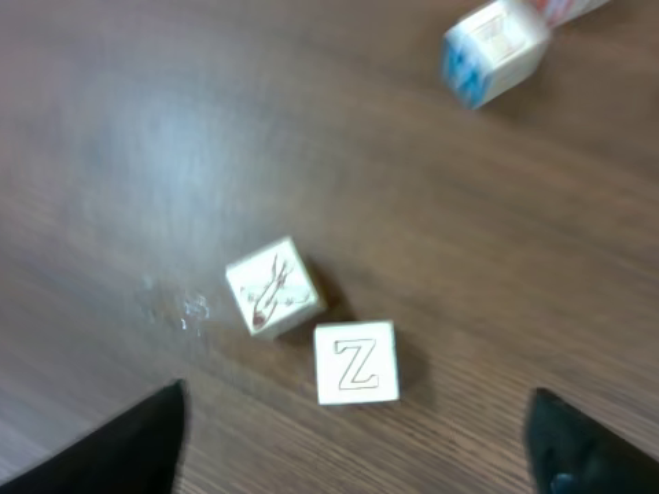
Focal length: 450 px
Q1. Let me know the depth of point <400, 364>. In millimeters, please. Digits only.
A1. 197

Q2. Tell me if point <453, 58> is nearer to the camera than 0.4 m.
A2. Yes.

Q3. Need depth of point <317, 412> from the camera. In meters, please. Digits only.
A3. 0.199

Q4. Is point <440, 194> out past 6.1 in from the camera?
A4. Yes.

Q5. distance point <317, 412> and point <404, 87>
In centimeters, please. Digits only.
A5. 16.5

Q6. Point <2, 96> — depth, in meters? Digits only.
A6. 0.265

